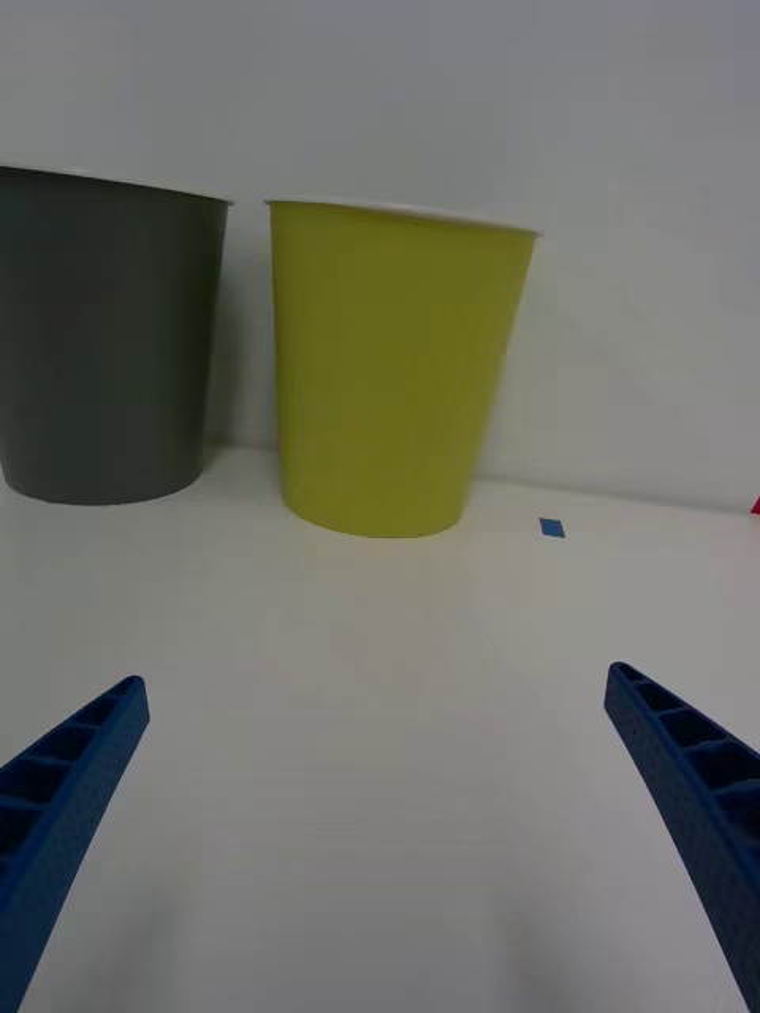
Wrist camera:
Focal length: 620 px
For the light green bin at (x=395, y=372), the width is 170mm.
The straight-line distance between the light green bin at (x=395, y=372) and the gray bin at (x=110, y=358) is 198mm.
